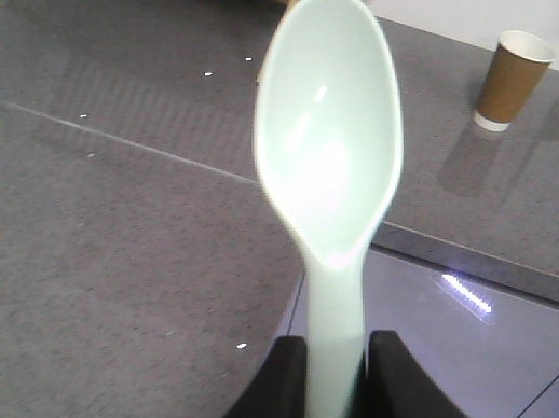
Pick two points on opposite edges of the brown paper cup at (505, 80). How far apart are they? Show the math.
True size ~ 7.1 cm
Edges: (488, 74), (532, 90)
Apparent size = sqrt((532 - 488)**2 + (90 - 74)**2) = 47 px
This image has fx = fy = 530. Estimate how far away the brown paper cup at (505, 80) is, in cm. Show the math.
Distance = focal length * true size / apparent size = 530 * 7.1 / 47 = 80.1 cm
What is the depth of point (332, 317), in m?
0.121
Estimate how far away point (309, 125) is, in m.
0.145
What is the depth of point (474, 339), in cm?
76.1
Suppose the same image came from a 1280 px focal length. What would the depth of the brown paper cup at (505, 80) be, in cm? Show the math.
Distance = focal length * true size / apparent size = 1280 * 7.1 / 47 = 193.4 cm
